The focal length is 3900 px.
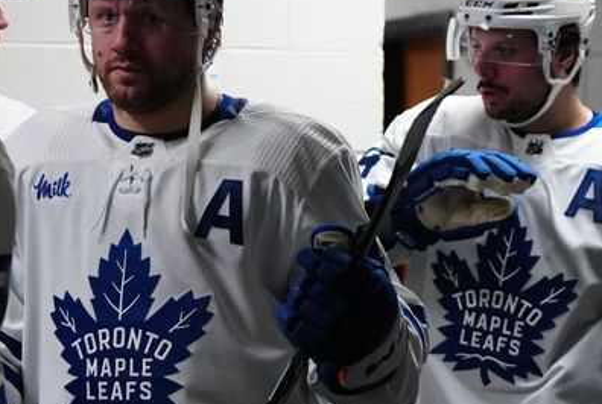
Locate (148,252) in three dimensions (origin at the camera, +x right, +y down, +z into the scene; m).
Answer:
(-0.19, 0.06, 4.74)

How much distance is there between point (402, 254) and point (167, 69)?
4.05ft

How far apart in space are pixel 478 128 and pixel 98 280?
1.70m

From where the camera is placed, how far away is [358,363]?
15.0 feet

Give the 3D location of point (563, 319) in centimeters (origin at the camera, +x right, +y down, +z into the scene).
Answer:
(40, 18, 595)

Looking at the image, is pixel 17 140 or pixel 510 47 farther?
pixel 510 47

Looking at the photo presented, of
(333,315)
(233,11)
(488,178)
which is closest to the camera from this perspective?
(333,315)

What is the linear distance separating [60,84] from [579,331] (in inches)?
57.8

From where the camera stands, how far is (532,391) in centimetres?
595

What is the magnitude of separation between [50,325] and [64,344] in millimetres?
46

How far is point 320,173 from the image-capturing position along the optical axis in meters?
4.82

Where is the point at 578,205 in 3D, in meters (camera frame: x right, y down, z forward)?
(0.43, 0.01, 6.07)

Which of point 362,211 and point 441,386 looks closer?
point 362,211

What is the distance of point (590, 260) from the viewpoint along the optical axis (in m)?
5.99

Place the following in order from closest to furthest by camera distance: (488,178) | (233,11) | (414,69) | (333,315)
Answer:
(333,315) → (488,178) → (233,11) → (414,69)

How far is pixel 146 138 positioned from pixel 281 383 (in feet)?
1.58

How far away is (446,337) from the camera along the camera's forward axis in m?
6.07

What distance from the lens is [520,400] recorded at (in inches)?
235

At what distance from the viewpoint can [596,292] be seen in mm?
5983

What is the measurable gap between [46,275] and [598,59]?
5.80 meters

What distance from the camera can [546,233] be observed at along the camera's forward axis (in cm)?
604

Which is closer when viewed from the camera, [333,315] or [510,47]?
[333,315]

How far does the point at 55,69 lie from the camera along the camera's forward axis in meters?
7.11
